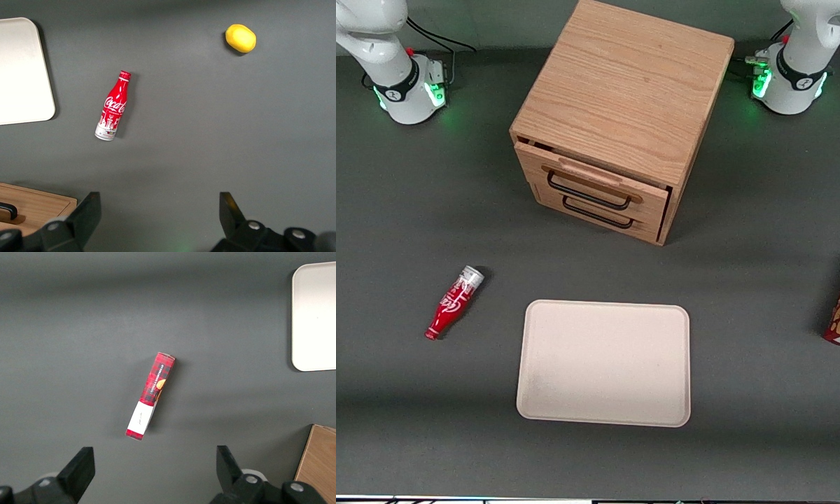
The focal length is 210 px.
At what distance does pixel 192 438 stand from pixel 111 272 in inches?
19.28

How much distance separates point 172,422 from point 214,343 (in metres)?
0.24

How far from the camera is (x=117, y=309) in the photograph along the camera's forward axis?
54.8cm

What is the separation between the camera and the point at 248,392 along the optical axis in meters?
0.56

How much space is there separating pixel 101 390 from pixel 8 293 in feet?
1.14

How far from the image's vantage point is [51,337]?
0.56 m

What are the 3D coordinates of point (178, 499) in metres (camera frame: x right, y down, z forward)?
(0.030, 0.356, 0.608)

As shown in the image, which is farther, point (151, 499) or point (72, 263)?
point (151, 499)

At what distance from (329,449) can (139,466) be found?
48.2 centimetres

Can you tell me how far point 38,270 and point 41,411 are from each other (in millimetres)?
372

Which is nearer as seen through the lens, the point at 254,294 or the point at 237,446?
the point at 254,294

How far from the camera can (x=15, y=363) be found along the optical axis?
57.4 centimetres

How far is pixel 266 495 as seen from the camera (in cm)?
9.5

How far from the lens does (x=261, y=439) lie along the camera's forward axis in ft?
1.89

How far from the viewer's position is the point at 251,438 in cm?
57.6

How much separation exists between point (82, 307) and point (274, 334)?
0.51 m

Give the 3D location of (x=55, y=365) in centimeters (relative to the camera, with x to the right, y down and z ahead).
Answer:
(-30.6, -3.4, 57.0)

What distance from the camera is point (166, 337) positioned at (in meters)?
0.55

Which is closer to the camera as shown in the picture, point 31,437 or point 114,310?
point 114,310

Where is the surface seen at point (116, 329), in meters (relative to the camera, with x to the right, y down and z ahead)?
(-0.137, -0.129, 0.554)

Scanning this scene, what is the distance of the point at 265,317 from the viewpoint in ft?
1.76
